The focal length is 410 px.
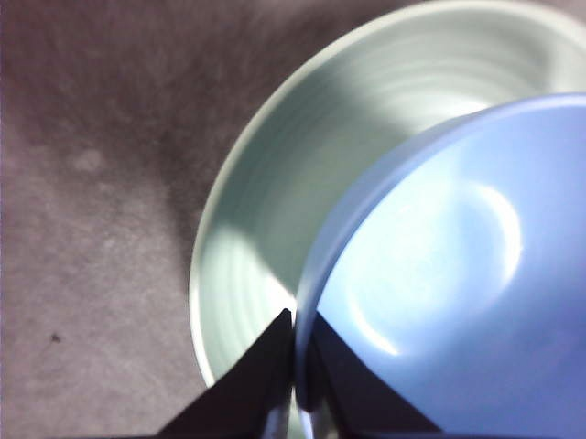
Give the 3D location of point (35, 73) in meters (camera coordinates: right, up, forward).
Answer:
(-0.084, 0.047, 0.132)

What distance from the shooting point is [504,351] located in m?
0.166

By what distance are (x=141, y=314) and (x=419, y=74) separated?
13.9cm

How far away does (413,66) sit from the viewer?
5.86 inches

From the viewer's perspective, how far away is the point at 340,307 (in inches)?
6.21

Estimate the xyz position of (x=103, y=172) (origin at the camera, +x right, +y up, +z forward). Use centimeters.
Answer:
(-6.8, 1.7, 14.5)

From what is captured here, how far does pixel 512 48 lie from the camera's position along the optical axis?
150 mm

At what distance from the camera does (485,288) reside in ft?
0.563

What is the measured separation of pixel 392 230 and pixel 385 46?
6.5 cm

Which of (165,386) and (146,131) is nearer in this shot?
(146,131)

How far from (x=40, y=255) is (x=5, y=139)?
41 millimetres

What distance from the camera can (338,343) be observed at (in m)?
0.097

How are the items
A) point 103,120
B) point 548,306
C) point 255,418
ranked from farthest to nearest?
point 548,306 → point 103,120 → point 255,418

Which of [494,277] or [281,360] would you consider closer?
[281,360]

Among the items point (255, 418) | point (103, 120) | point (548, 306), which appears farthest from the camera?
point (548, 306)

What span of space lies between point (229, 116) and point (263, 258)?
0.055 m

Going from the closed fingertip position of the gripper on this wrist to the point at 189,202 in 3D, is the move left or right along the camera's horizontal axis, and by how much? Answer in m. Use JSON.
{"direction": "left", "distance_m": 0.042}

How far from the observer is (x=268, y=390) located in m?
0.079

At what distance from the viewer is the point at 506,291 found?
17.0 cm

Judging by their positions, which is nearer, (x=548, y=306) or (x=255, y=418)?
(x=255, y=418)

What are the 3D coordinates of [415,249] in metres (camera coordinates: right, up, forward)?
(0.045, -0.012, 0.164)

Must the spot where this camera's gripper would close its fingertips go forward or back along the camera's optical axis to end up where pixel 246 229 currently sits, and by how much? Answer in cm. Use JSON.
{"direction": "forward", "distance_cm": 2.9}

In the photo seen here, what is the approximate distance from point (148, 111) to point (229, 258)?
0.191 ft

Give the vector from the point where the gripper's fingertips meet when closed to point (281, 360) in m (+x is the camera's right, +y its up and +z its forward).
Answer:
(-0.005, -0.001, -0.032)

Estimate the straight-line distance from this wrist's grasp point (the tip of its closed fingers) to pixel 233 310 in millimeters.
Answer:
45

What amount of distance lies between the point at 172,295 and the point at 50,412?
0.067 metres

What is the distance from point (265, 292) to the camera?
0.168 m
